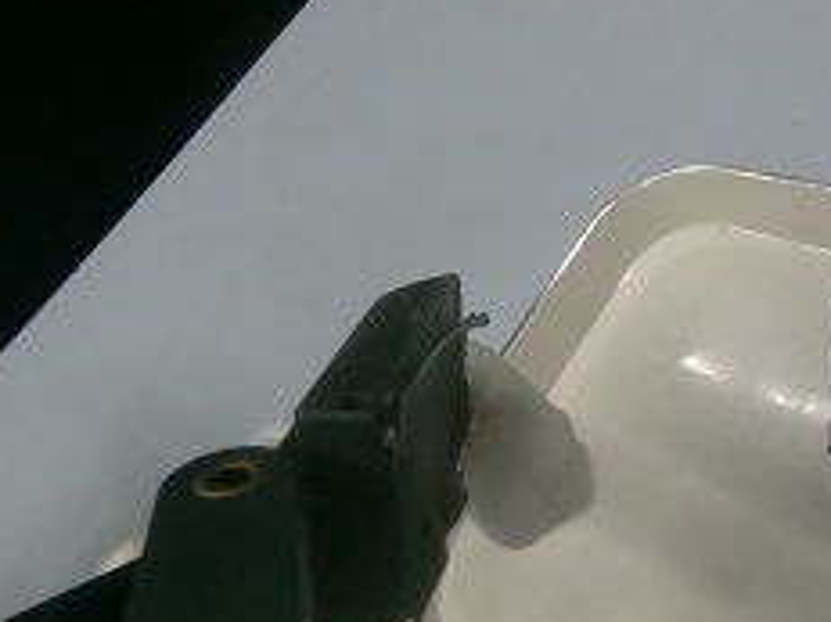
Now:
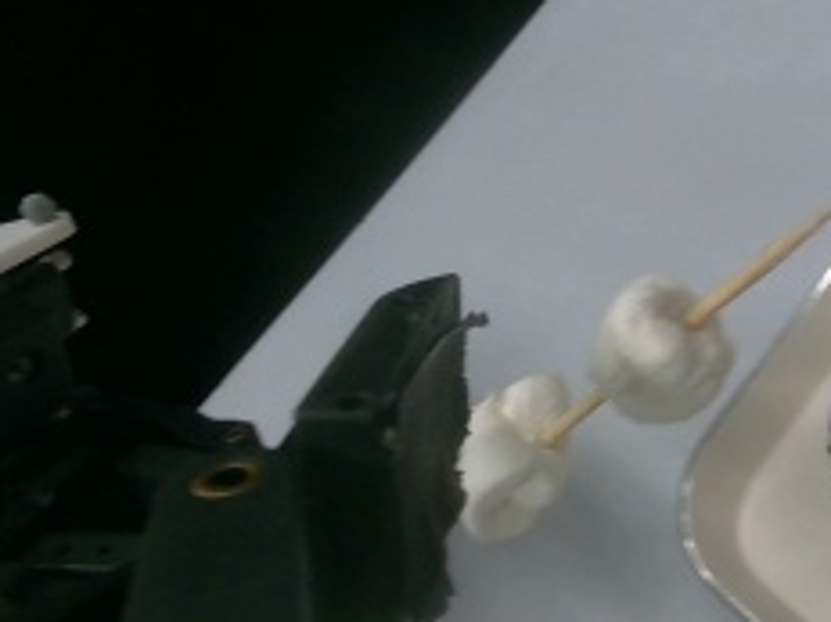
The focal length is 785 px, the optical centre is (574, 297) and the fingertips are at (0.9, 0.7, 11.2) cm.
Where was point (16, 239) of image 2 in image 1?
out of view
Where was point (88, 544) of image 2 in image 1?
out of view
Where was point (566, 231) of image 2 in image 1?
[291, 278]
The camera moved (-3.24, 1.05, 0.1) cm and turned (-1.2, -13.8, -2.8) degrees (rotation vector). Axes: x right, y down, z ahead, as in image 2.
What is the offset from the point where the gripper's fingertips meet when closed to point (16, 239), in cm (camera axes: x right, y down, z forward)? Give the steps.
In image 1: out of view, so can't triangulate
Estimated depth: about 16.8 cm
Right of the camera: about -12.1 cm
Down from the camera: about -1.3 cm
From the fingertips = (right, down, depth) - fingertips = (-12.1, -1.3, 16.8) - (0.9, 0.7, 11.2) = (-13.0, -2.0, 5.6) cm
Between the fingers? no
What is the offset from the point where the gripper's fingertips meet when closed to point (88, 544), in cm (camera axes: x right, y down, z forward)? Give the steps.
In image 1: out of view, so can't triangulate
Estimated depth: about 16.1 cm
Right of the camera = (x - centre x) * depth / focal length = (88 - 574) * 16.1 / 785 = -10.0 cm
Down from the camera = (y - centre y) * depth / focal length = (544 - 297) * 16.1 / 785 = 5.1 cm
From the fingertips = (right, down, depth) - fingertips = (-10.0, 5.1, 16.1) - (0.9, 0.7, 11.2) = (-10.9, 4.4, 4.9) cm
Between the fingers? no
